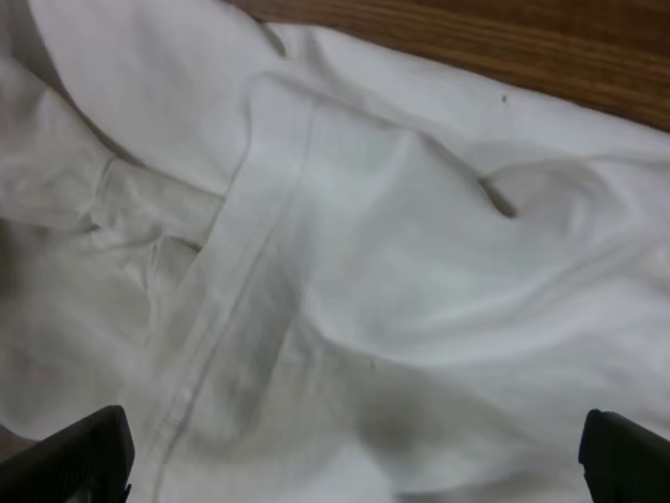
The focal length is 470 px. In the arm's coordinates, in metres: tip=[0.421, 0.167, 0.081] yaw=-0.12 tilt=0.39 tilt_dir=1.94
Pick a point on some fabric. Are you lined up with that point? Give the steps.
Fabric: at (288, 239)
Spot straight below the gripper: (410, 330)
Offset right in the picture ≈ -0.048 m
Offset up in the picture ≈ 0.034 m
Picture right, in the arm's axes = (cos(yaw), sin(yaw)) = (cos(-0.12), sin(-0.12)) = (0.993, -0.120)
Picture up, in the arm's axes = (-sin(yaw), cos(yaw)) = (0.120, 0.993)
Move = offset right × picture right + offset up × picture up = -0.048 × (0.993, -0.120) + 0.034 × (0.120, 0.993) = (-0.044, 0.040) m
Target = tip + move = (0.421, 0.167) + (-0.044, 0.040) = (0.377, 0.207) m
Distance to move = √((-0.044)² + 0.040²) = 0.059 m
Lined up (within 0.02 m)? 0.059 ≥ 0.02, so no
